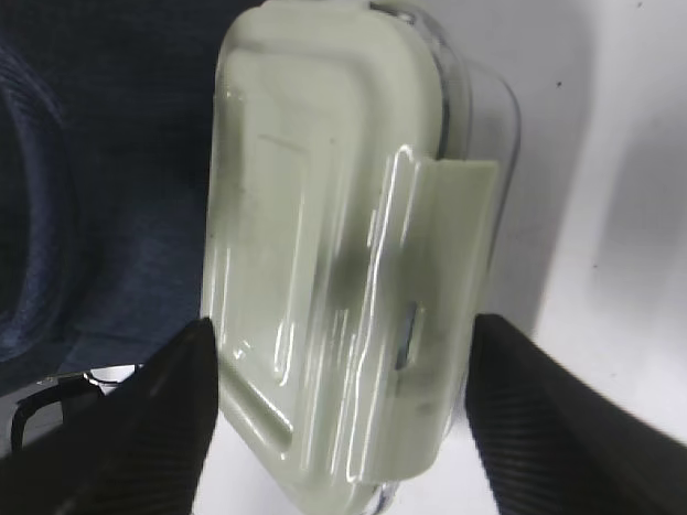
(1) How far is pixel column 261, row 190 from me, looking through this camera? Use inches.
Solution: 6.2 in, roughly.
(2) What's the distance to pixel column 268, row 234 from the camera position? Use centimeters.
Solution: 15.6 cm, roughly.
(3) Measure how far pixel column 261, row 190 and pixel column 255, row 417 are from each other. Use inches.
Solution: About 2.8 in, straight-line.
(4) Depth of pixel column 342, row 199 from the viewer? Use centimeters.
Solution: Roughly 12.6 cm.
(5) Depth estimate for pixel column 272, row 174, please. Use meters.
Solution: About 0.151 m.
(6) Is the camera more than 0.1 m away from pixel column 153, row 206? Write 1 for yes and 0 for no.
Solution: 1
